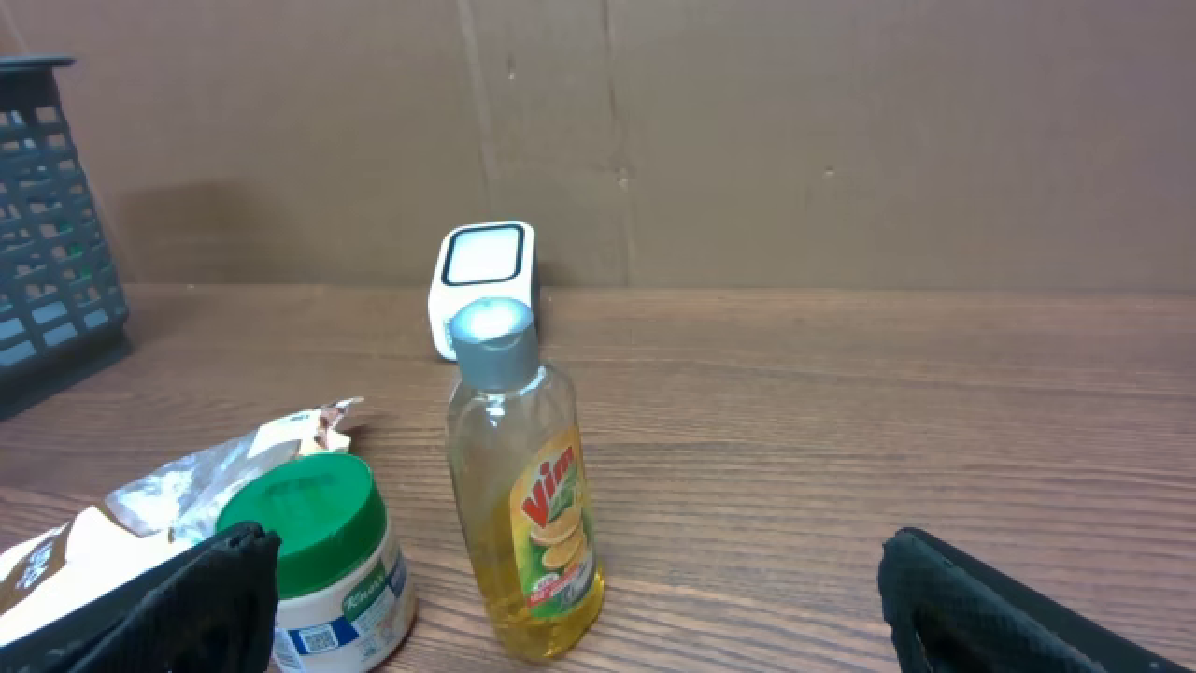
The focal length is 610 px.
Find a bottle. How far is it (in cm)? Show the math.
Pixel: (516, 468)
Endpoints: (454, 488), (583, 467)
Span in the image = √((583 - 454)² + (488 - 467)²) = 131 px
Real span ≈ 5.2 cm
Depth = focal length · real span / span in the image = 610 · 5.2 / 131 = 24.2 cm
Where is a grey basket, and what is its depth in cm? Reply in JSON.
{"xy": [64, 311], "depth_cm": 55.7}
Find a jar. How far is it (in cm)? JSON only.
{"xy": [313, 501], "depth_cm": 26.0}
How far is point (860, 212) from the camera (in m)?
0.549
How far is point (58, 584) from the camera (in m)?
0.299
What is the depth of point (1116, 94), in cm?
45.7
